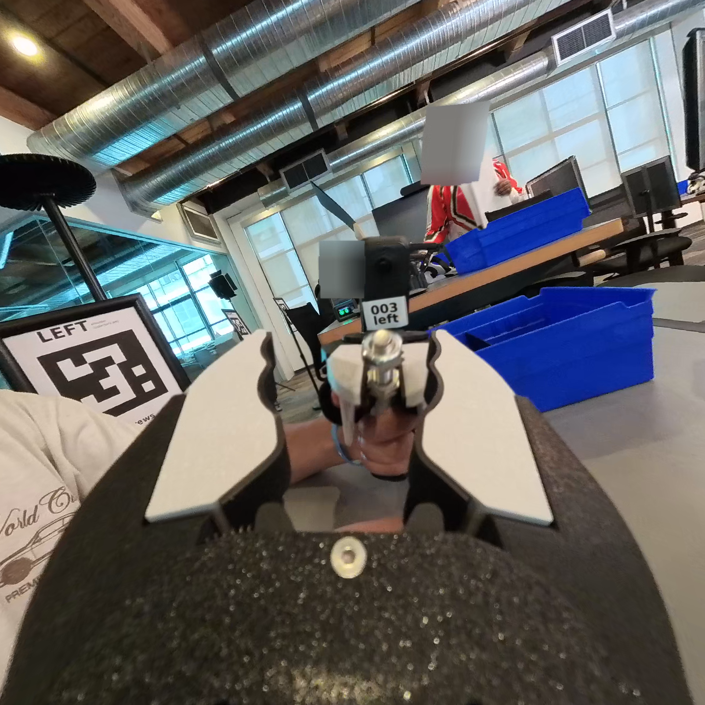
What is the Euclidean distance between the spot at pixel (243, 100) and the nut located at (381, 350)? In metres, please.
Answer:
3.95
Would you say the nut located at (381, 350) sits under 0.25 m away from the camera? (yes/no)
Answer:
yes
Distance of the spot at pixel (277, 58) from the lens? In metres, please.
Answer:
2.23
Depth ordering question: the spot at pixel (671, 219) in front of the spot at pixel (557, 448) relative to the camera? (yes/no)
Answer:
no
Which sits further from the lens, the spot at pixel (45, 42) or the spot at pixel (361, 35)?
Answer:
spot at pixel (361, 35)
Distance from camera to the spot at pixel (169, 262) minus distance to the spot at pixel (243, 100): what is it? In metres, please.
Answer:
1.46
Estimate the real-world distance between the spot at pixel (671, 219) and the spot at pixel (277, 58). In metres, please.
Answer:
3.30
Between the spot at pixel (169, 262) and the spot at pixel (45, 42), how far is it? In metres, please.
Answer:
2.51
